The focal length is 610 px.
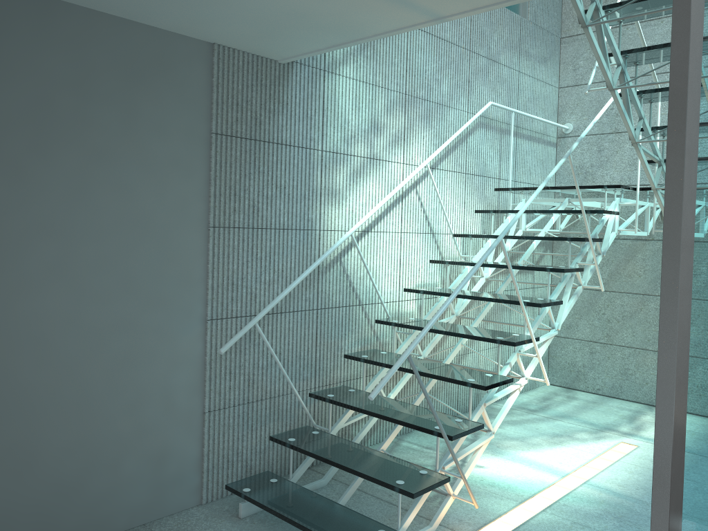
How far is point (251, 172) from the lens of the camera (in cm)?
279

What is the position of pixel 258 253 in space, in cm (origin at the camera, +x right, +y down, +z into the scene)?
(-44, 4, 283)

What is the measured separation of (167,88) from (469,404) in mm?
1835

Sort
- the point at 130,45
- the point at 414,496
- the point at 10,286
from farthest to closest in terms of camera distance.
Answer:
1. the point at 130,45
2. the point at 414,496
3. the point at 10,286

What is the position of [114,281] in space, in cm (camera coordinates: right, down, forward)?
(-92, 14, 236)

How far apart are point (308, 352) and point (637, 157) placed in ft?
9.85

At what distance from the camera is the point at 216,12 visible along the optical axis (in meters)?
2.25

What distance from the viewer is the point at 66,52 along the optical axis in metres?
2.20

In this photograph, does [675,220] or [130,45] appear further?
[130,45]

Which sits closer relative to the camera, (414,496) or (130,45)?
(414,496)

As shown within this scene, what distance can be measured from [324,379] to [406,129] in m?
1.51

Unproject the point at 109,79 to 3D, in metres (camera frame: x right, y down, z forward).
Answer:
(-0.92, -0.62, 2.31)

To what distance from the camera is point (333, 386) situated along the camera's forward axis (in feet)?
10.6

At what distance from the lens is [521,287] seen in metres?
4.67

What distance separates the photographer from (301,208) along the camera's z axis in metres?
3.02

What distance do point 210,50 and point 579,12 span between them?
60.9 inches

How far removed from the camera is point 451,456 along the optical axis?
255 cm

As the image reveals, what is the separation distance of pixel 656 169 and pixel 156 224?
2.86 metres

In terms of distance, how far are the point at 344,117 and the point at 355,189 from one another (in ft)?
1.25

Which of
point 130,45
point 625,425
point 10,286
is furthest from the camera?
point 625,425

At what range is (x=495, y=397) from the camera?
110 inches

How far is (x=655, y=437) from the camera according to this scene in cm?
100

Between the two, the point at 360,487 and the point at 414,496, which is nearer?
the point at 414,496
